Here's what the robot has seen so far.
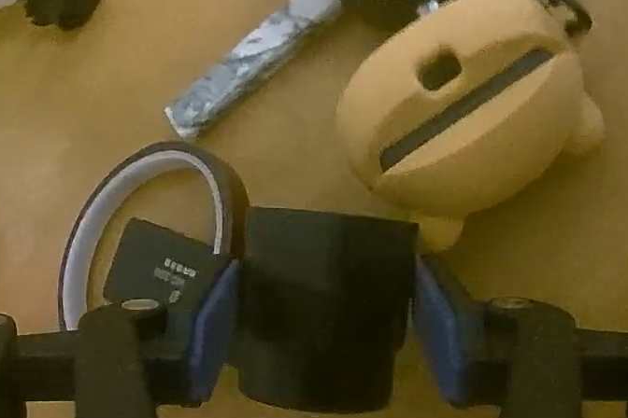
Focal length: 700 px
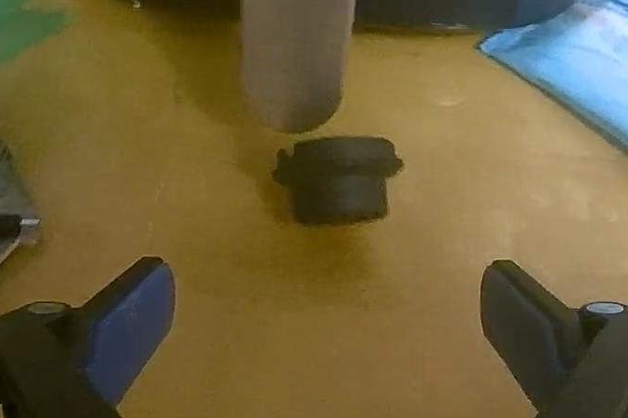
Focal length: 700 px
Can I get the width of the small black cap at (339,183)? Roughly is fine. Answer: Approximately 3 cm
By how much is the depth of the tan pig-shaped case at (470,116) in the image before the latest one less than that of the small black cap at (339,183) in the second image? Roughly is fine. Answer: 3 cm
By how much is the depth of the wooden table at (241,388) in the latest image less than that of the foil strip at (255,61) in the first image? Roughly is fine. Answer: 6 cm
